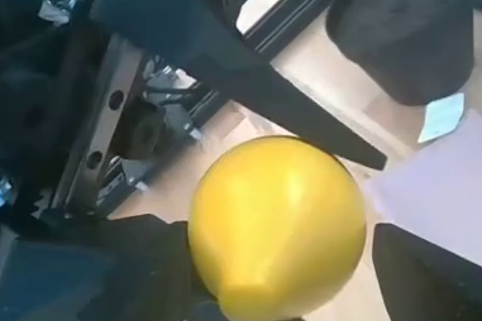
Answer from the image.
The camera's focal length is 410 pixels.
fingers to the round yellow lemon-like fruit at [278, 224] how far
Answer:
Around 1.0 inches to the round yellow lemon-like fruit at [278, 224].
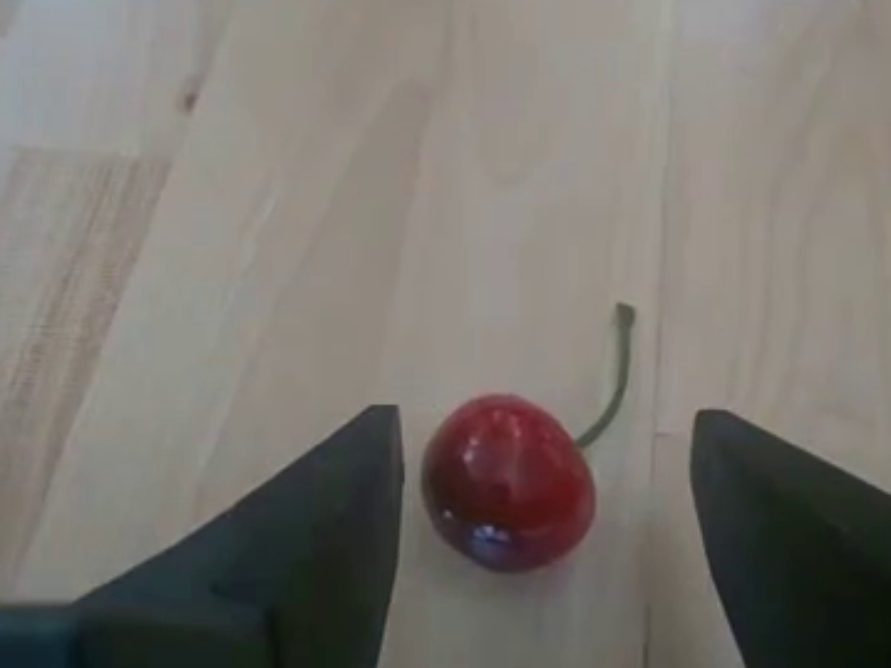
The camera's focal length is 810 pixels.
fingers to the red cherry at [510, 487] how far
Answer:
Around 0.2 inches to the red cherry at [510, 487].
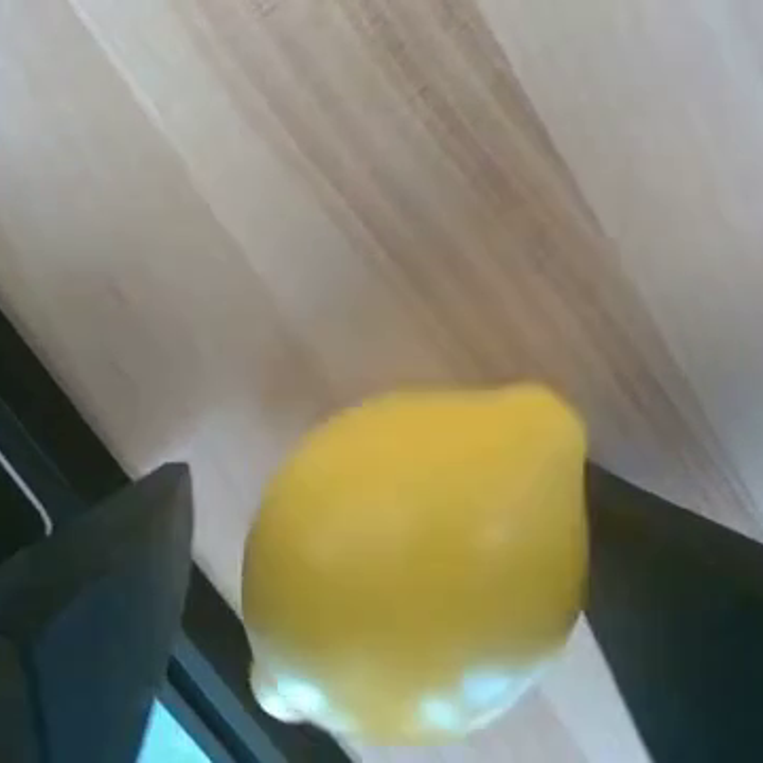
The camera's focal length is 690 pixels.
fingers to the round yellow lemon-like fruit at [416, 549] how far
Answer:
Around 0.7 inches to the round yellow lemon-like fruit at [416, 549].
